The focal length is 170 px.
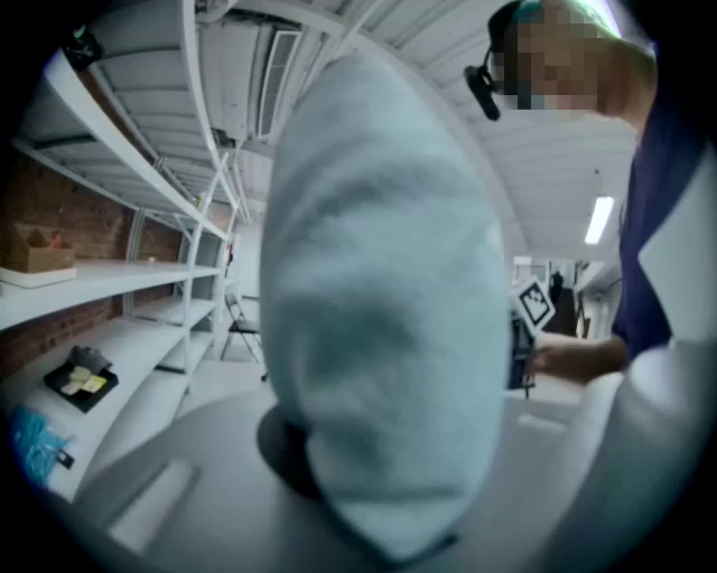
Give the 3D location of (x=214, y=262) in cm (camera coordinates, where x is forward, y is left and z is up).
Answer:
(177.6, 185.9, 31.3)

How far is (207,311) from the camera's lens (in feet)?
4.70

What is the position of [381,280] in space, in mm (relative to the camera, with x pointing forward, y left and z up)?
(52, -7, 2)

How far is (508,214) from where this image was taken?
2.21 m

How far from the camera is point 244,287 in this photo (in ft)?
15.98

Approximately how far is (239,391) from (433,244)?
1851 millimetres

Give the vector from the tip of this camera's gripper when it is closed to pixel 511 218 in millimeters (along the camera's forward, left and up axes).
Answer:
(2169, -2697, 1264)

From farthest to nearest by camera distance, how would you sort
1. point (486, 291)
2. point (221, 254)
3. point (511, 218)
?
point (511, 218)
point (221, 254)
point (486, 291)

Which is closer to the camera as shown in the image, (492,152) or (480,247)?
(480,247)

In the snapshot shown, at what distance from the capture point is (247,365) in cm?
162.8

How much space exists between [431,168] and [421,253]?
33mm

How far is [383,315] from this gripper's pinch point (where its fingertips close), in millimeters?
72

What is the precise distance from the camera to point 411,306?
52 millimetres

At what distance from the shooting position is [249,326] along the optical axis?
5.941ft

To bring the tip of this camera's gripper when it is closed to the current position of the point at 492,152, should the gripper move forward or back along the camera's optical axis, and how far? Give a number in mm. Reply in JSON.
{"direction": "forward", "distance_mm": 1183}

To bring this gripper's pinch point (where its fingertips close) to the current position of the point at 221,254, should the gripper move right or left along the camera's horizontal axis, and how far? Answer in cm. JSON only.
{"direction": "left", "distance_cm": 175.0}

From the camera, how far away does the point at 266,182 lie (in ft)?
9.59

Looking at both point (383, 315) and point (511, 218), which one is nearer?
point (383, 315)

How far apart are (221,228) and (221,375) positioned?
5.564 feet

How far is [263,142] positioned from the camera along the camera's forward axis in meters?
1.75

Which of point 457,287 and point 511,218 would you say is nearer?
point 457,287

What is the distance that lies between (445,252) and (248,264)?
6.10 meters

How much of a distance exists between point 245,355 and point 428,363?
245.4 cm

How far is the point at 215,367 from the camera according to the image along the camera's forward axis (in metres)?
1.37

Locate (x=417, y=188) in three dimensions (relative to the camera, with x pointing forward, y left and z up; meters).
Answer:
(0.053, -0.020, 0.035)

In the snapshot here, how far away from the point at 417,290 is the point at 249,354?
8.173 feet

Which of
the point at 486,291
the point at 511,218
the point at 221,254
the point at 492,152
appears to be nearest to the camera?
the point at 486,291
